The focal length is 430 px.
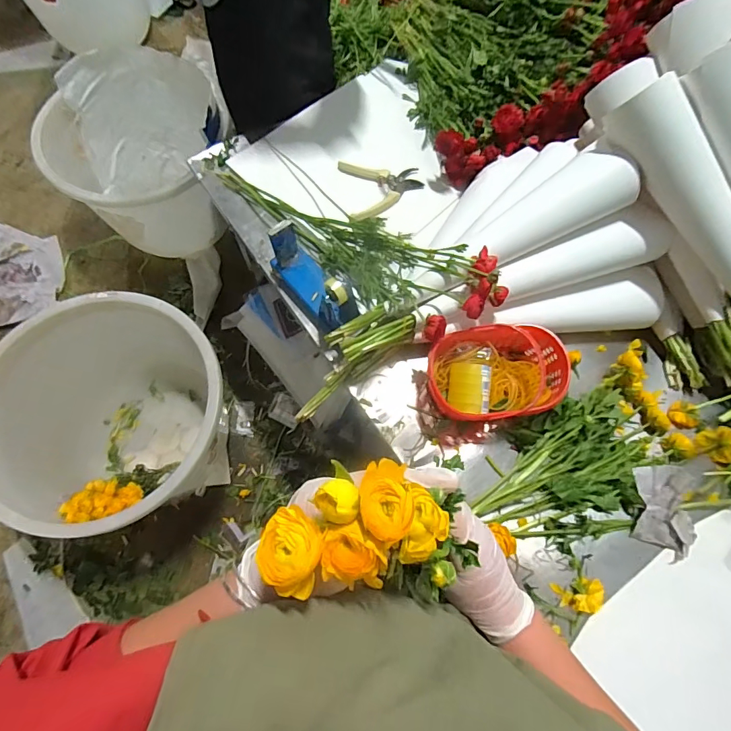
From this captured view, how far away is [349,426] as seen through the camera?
130.2 centimetres

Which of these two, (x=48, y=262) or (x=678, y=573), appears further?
(x=48, y=262)

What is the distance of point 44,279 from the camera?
1648mm

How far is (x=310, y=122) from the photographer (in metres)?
0.910

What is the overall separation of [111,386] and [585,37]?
1.509 meters

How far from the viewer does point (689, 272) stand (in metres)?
0.664

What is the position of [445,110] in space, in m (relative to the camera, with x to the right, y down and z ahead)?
(0.158, -0.503, 0.854)

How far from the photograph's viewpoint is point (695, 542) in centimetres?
61.5

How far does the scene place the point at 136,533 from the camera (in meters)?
1.321

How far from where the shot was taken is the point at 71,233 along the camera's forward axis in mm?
1765

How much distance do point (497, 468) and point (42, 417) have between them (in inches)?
48.81

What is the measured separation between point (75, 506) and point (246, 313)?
0.619m

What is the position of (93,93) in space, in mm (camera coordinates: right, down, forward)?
(-906, -904, 1440)

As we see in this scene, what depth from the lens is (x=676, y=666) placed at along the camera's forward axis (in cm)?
58.7

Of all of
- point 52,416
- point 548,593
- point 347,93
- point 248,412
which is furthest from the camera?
point 248,412

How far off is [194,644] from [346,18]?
1498 millimetres

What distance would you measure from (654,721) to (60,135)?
2.068 m

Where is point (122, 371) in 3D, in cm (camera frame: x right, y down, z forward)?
(-77.9, 2.0, 138.5)

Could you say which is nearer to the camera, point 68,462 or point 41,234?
point 68,462

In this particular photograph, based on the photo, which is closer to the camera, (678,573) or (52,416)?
(678,573)

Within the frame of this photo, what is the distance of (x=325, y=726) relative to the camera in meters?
0.198

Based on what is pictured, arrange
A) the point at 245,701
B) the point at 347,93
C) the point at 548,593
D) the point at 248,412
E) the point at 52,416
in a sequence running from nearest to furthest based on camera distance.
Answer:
the point at 245,701
the point at 548,593
the point at 347,93
the point at 52,416
the point at 248,412

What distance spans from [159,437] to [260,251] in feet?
3.021
